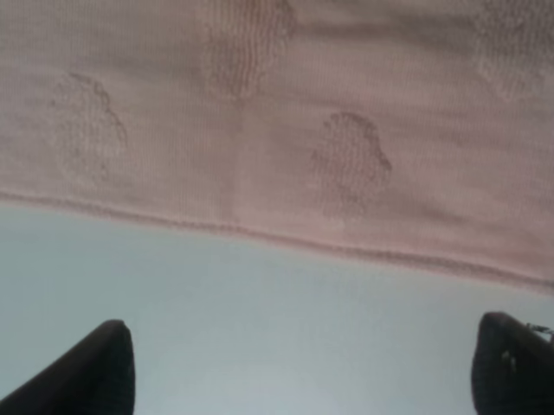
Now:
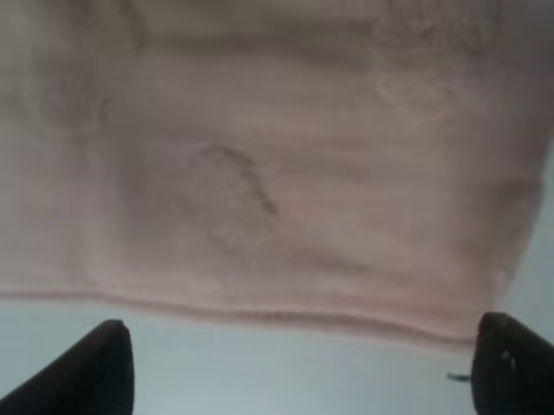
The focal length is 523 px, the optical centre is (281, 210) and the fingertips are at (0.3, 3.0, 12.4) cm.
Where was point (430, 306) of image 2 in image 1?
[519, 253]
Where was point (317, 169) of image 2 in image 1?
[426, 134]
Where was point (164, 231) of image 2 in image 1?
[298, 179]
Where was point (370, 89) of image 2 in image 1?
[472, 70]
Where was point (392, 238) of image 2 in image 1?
[486, 195]
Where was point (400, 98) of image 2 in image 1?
[497, 78]
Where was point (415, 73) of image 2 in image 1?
[510, 59]
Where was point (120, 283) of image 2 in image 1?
[259, 219]
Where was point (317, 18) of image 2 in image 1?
[431, 13]
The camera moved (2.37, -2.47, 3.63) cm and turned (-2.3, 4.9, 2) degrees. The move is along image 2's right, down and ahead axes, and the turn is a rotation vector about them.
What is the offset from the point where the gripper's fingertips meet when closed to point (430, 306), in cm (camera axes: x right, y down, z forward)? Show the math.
Match in image 1: (519, 253)
Lens distortion: small
Corrected for the turn = (519, 253) rotated by (2.3, -4.9, -2) degrees = (467, 224)
Shift in y = 224 − 306 = -82 px
Pixels from centre = 224 − 210 = 14 px
Depth = (focal length × move down − pixels from centre × move ahead) ÷ shift = (523 × (-2.47) − 14 × 3.63) ÷ (-82) = (-1291.81 − 50.82) ÷ (-82) = -1342.63 ÷ (-82) = 16.4 cm
Right of the camera = (x − centre x) × depth ÷ focal length = (430 − 281) × 16.4 ÷ 523 = 4.7 cm
Down from the camera = (y − centre y) × depth ÷ focal length = (306 − 210) × 16.4 ÷ 523 = 3.0 cm
Offset = (right, down, depth) − fingertips = (4.7, 3.0, 16.4) − (0.3, 3.0, 12.4) = (4.4, 0.0, 4.0) cm
If I closed now, would that point be between the fingertips? no
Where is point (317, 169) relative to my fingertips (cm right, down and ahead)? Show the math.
Match in image 1: (426, 134)
Lens distortion: small
Corrected for the turn = (426, 134) rotated by (2.3, -4.9, -2) degrees = (377, 110)
Shift in x = 377 − 317 = 60 px
Pixels from centre = 377 − 281 = 96 px
Depth = (focal length × move right − pixels from centre × move ahead) ÷ shift = (523 × 2.37 − 96 × 3.63) ÷ 60 = (1239.51 − 348.48) ÷ 60 = 891.03 ÷ 60 = 14.9 cm
Right of the camera = (x − centre x) × depth ÷ focal length = (317 − 281) × 14.9 ÷ 523 = 1.0 cm
Down from the camera = (y − centre y) × depth ÷ focal length = (169 − 210) × 14.9 ÷ 523 = -1.2 cm
Offset = (right, down, depth) − fingertips = (1.0, -1.2, 14.9) − (0.3, 3.0, 12.4) = (0.7, -4.2, 2.5) cm
If I closed now, would that point be between the fingertips? no
